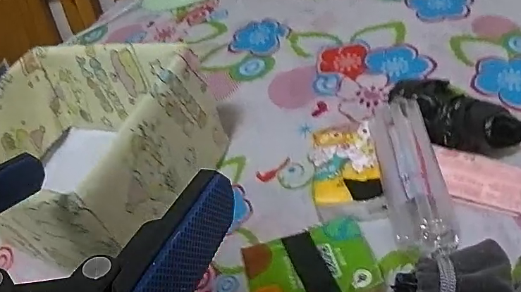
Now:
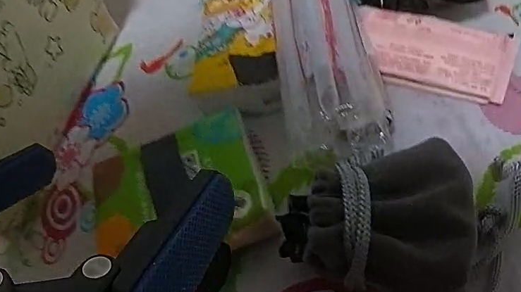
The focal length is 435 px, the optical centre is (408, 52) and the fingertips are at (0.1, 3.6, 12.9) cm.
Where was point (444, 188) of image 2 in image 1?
[496, 268]
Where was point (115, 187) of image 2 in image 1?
[265, 267]
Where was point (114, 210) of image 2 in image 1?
[265, 283]
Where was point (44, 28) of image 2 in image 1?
[185, 141]
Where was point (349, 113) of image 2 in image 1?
[439, 224]
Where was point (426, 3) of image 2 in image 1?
[478, 147]
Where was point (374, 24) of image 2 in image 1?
[441, 159]
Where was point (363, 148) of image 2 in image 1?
[445, 245]
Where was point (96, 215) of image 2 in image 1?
[249, 286]
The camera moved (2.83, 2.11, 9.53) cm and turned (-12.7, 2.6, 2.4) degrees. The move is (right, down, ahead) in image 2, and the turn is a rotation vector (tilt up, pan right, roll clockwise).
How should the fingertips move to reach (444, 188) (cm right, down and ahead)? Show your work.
Match in image 1: (496, 268)
Lens distortion: too large to triangulate
Depth by eye ≈ 12.8 cm
Right of the camera ≈ 1.1 cm
Down from the camera ≈ 4.2 cm
From the fingertips = (right, down, depth) − fingertips = (1.1, 4.2, 12.8) − (0.1, 3.6, 12.9) = (1.0, 0.6, -0.1) cm
Is that point where the fingertips would close? yes
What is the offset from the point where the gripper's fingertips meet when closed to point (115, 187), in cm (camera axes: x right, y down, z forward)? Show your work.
Match in image 1: (265, 267)
Lens distortion: too large to triangulate
Depth by eye ≈ 13.6 cm
Right of the camera ≈ -11.5 cm
Down from the camera ≈ 5.3 cm
From the fingertips = (right, down, depth) − fingertips = (-11.5, 5.3, 13.6) − (0.1, 3.6, 12.9) = (-11.6, 1.7, 0.7) cm
Is that point where the fingertips would close? no
